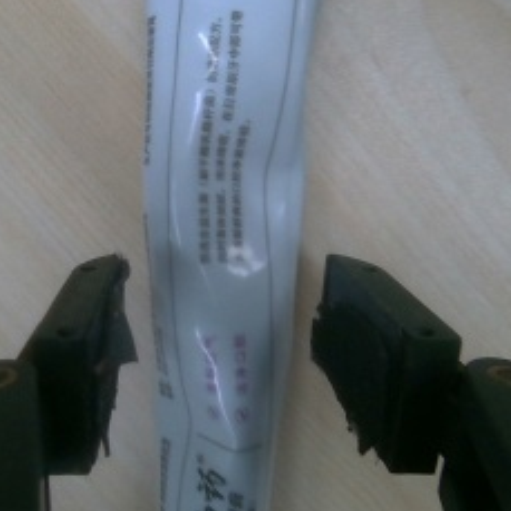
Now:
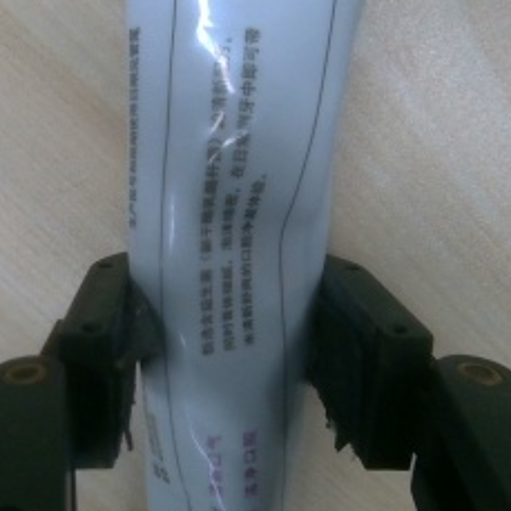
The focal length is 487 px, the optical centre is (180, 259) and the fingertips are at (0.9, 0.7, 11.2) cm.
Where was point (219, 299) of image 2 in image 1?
[215, 219]
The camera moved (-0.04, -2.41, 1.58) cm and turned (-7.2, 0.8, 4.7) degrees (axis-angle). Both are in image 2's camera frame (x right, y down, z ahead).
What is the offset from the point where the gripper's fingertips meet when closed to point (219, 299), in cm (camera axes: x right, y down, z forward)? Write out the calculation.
Match in image 1: (215, 219)
Lens distortion: small
Without the rotation = (215, 219) rotated by (7.2, -0.8, -4.7) degrees = (203, 154)
Parallax in y = 154 - 299 = -145 px
Pixels from centre = 154 - 259 = -105 px
Depth = (focal length * move down - pixels from centre * move ahead) / parallax = (487 * (-2.41) - (-105) * 1.58) / (-145) = (-1173.67 - (-165.9)) / (-145) = -1007.77 / (-145) = 7.0 cm
Right of the camera = (x - centre x) * depth / focal length = (219 - 180) * 7.0 / 487 = 0.6 cm
Down from the camera = (y - centre y) * depth / focal length = (299 - 259) * 7.0 / 487 = 0.6 cm
Offset = (right, down, depth) - fingertips = (0.6, 0.6, 7.0) - (0.9, 0.7, 11.2) = (-0.3, -0.1, -4.2) cm
Between the fingers? maybe
